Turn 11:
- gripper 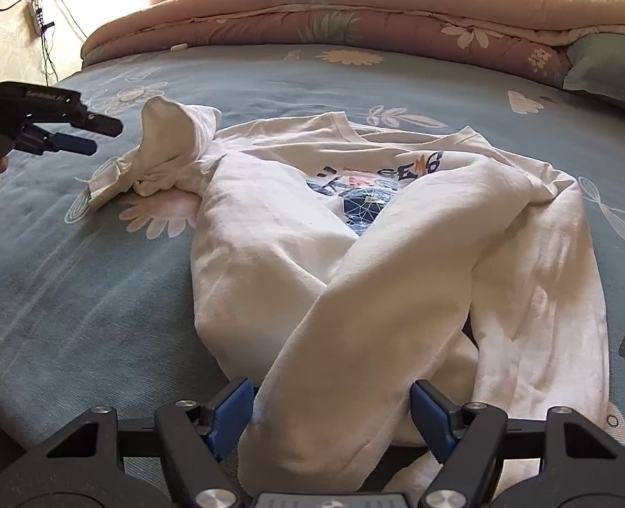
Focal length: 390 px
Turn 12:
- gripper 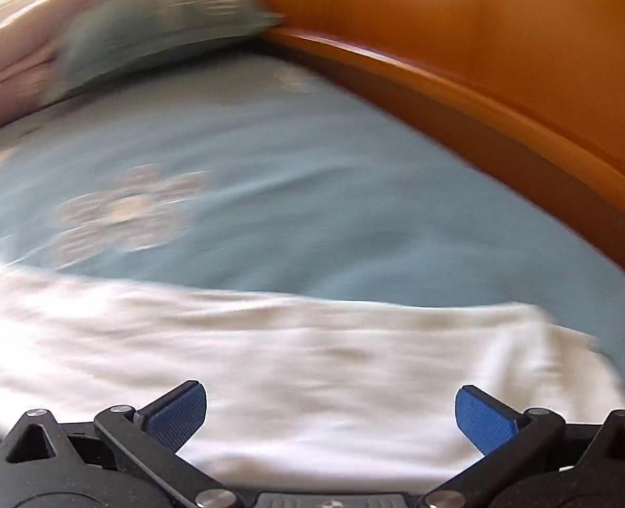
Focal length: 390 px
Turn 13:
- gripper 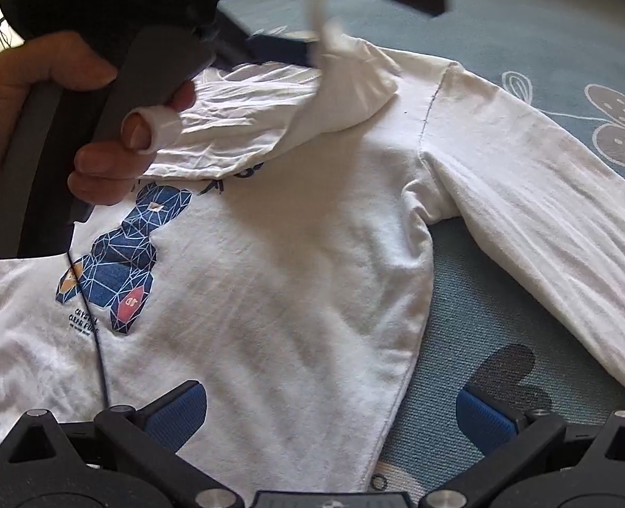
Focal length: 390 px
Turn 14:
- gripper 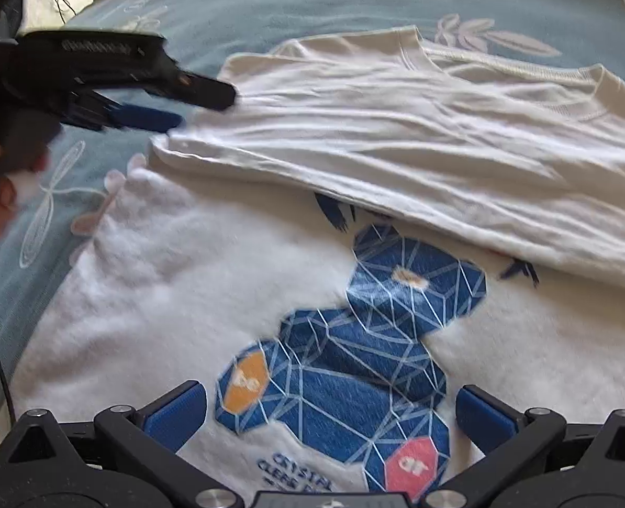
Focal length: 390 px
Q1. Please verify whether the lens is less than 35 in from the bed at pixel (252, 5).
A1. yes

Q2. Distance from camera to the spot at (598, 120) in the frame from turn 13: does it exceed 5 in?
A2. yes

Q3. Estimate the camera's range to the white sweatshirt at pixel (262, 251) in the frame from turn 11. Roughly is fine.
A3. about 8 in

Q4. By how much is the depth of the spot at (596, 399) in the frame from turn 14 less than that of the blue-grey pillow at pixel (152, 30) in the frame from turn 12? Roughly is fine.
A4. 18 in

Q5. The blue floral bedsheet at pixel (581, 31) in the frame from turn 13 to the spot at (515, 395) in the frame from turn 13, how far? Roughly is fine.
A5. about 17 in

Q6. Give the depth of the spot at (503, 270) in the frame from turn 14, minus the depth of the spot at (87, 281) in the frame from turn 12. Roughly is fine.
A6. -3 in

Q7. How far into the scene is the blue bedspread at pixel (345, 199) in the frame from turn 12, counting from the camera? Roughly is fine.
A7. about 12 in

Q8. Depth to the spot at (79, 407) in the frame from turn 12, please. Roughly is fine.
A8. about 6 in

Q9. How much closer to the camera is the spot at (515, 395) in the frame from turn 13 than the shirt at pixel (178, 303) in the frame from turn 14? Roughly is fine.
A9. 2 in

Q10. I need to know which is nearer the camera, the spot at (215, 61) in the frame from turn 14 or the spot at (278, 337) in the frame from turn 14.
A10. the spot at (278, 337) in the frame from turn 14

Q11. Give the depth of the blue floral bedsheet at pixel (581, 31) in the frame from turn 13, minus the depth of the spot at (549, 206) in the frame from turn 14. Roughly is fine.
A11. 6 in

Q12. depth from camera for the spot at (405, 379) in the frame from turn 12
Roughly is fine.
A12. about 7 in

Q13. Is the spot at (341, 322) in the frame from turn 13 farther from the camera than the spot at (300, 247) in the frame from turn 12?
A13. no

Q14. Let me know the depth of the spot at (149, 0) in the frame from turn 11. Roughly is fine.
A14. about 77 in

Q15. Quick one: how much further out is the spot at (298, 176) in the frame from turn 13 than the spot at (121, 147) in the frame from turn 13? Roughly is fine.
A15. about 5 in

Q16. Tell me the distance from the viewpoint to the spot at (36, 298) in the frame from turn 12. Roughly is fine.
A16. about 9 in

